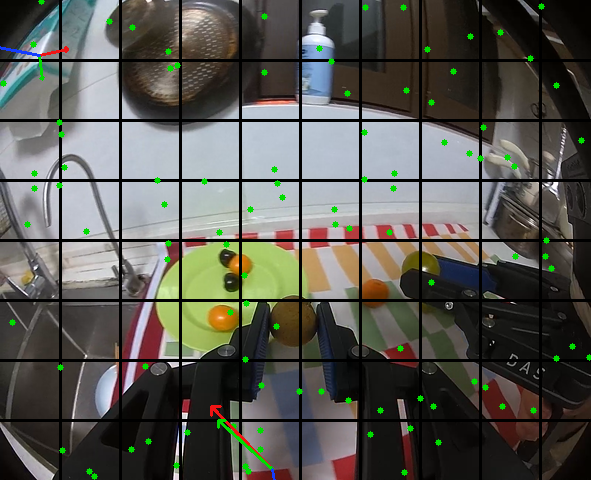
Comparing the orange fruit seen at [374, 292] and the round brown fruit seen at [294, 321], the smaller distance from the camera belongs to the round brown fruit.
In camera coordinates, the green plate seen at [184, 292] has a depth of 30.8cm.
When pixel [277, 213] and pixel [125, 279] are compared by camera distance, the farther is pixel [277, 213].
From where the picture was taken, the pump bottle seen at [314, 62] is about 27.1cm away.
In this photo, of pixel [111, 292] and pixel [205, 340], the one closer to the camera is pixel [205, 340].
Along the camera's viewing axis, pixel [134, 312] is 29.8cm out.
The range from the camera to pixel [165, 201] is 35.4cm.
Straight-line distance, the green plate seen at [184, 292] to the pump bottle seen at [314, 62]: 41.5cm.
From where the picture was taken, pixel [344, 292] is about 32.6cm away.
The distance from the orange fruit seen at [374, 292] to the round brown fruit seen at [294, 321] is 21.4cm.
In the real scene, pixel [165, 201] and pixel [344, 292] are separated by 34.1cm, point to point.
